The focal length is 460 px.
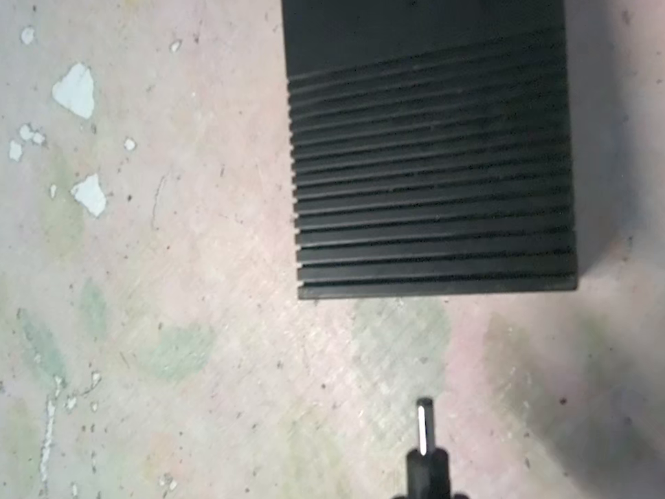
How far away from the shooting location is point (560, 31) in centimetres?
8.6

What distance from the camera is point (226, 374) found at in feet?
0.540

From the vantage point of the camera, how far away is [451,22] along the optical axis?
0.097 m

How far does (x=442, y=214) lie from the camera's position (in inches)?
3.91

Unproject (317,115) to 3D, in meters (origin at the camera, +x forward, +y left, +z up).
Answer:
(0.114, 0.002, 0.030)

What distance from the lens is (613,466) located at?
0.107 meters

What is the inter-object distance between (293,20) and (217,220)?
70 mm

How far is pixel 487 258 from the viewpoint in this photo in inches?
3.72

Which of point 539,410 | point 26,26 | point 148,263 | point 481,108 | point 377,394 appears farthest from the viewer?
point 26,26

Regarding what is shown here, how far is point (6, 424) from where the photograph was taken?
0.717 ft

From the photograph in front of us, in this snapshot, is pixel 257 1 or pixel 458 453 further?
pixel 257 1

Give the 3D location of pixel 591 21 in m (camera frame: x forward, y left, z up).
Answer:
(0.105, -0.065, 0.053)

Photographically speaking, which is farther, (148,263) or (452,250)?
(148,263)

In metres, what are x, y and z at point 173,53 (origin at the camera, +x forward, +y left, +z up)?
(0.169, 0.050, 0.061)

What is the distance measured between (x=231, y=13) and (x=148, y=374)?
11.9cm

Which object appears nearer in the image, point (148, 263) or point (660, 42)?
point (660, 42)

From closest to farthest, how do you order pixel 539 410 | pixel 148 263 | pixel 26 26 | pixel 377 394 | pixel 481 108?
1. pixel 481 108
2. pixel 539 410
3. pixel 377 394
4. pixel 148 263
5. pixel 26 26

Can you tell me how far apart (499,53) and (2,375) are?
0.224 metres

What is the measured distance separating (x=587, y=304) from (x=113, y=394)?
0.168 metres

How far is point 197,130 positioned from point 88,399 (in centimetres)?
10.5

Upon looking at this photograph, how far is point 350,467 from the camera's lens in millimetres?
144

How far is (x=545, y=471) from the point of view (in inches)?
4.55

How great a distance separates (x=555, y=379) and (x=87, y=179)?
17.3cm
